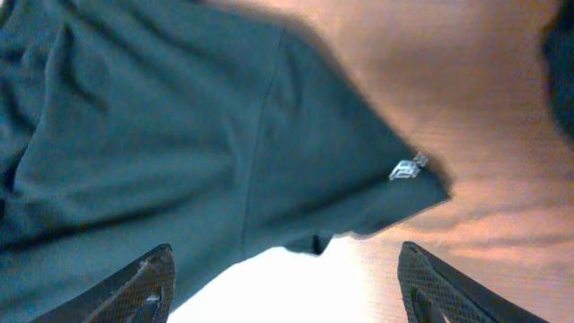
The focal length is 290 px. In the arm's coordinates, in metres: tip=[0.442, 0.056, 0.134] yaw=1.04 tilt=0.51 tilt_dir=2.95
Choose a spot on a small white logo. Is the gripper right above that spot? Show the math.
Small white logo: pixel (407, 170)
Where the gripper would land: (317, 213)
Offset right in the picture: about 0.068 m
Offset up in the picture: about 0.034 m
Picture right, in the arm's axes = (cos(yaw), sin(yaw)) = (cos(1.04), sin(1.04)) = (0.506, 0.862)
Picture up, in the arm's axes = (-sin(yaw), cos(yaw)) = (-0.862, 0.506)
Move = offset right * picture right + offset up * picture up = 0.068 * (0.506, 0.862) + 0.034 * (-0.862, 0.506) = (0.005, 0.076) m
Target = tip + move = (0.442, 0.056) + (0.005, 0.076) = (0.447, 0.132) m
Distance to move = sqrt(0.005^2 + 0.076^2) = 0.076 m
Lined up (within 0.02 m)? 0.076 >= 0.02, so no
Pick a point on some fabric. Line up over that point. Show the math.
Fabric: pixel (194, 142)
Where the gripper would land: (317, 213)
Offset right in the picture: about -0.109 m
Offset up in the picture: about 0.059 m
Picture right, in the arm's axes = (cos(yaw), sin(yaw)) = (cos(1.04), sin(1.04)) = (0.506, 0.862)
Picture up, in the arm's axes = (-sin(yaw), cos(yaw)) = (-0.862, 0.506)
Move = offset right * picture right + offset up * picture up = -0.109 * (0.506, 0.862) + 0.059 * (-0.862, 0.506) = (-0.106, -0.064) m
Target = tip + move = (0.442, 0.056) + (-0.106, -0.064) = (0.336, -0.008) m
Distance to move = sqrt((-0.106)^2 + (-0.064)^2) = 0.124 m
Lined up before the move (within 0.02 m)? 0.124 >= 0.02, so no
